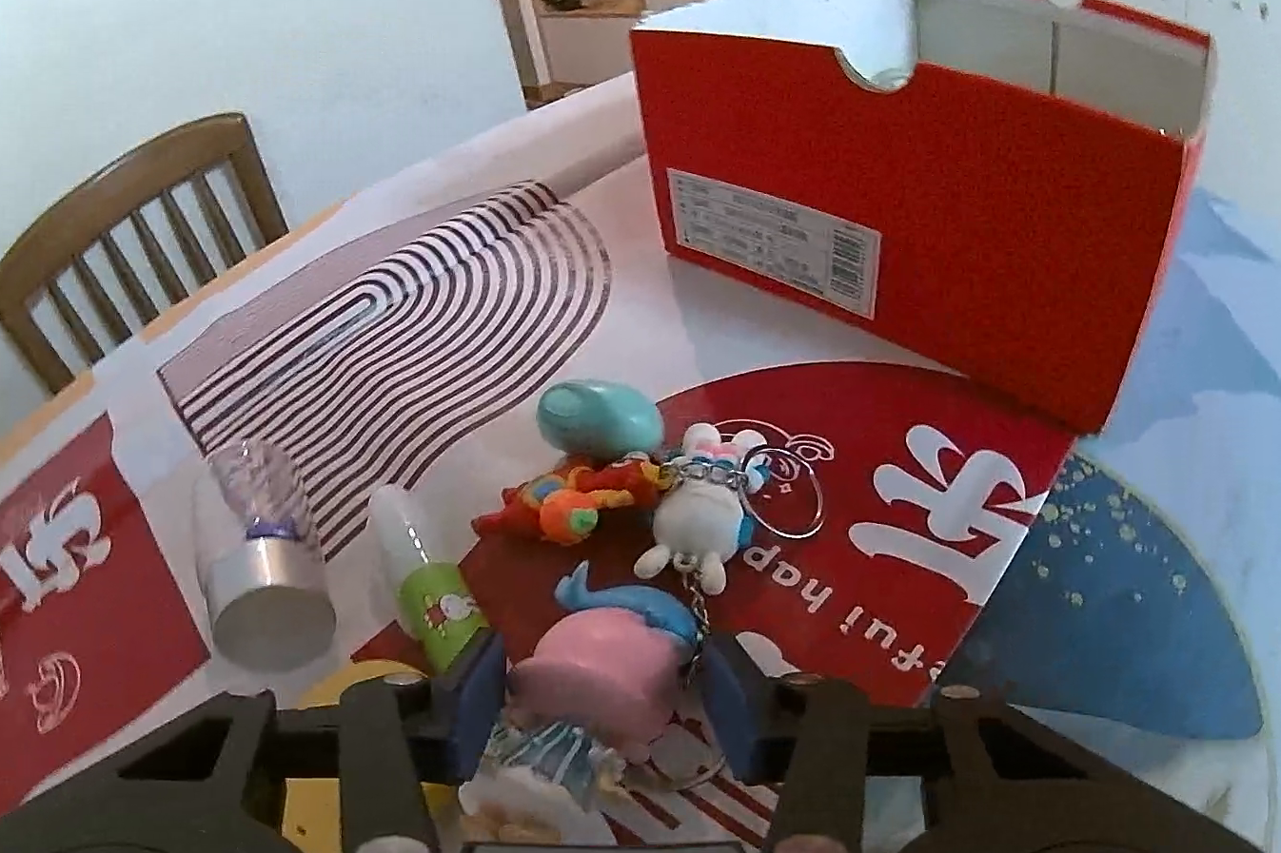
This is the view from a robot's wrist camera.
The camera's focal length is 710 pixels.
### Depth reading at the red shoebox?
approx. 0.187 meters

### The teal toy length?
approx. 0.039 meters

### Looking at the picture, what's the actual width of the teal toy?
approx. 0.024 meters

